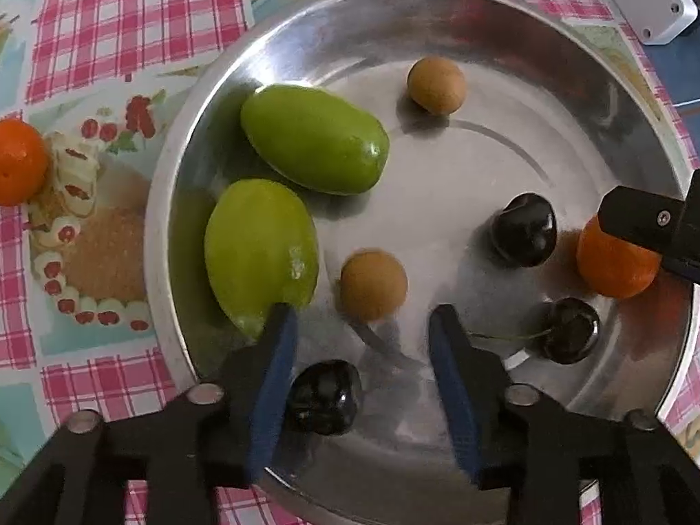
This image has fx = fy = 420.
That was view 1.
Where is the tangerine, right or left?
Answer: left
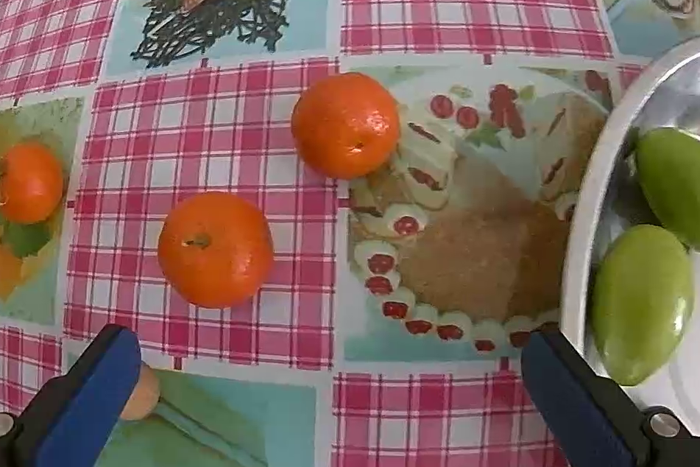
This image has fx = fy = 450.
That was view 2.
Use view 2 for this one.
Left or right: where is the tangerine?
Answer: left
